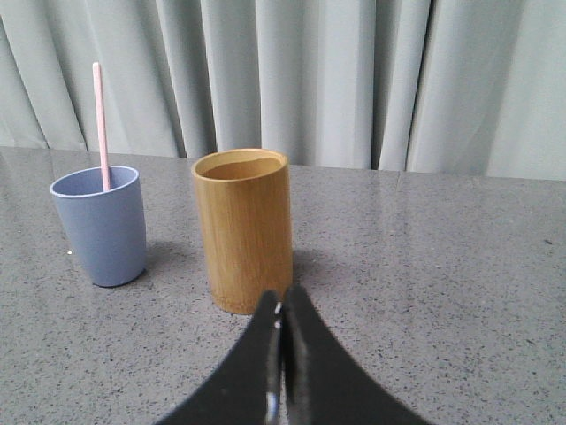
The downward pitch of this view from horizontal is 26°.
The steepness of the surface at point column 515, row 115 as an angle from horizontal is 90°.
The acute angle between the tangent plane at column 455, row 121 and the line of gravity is 1°.
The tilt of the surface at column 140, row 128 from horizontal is 87°.
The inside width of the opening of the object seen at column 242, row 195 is 7.6 centimetres.
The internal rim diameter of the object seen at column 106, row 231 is 7.4 centimetres.
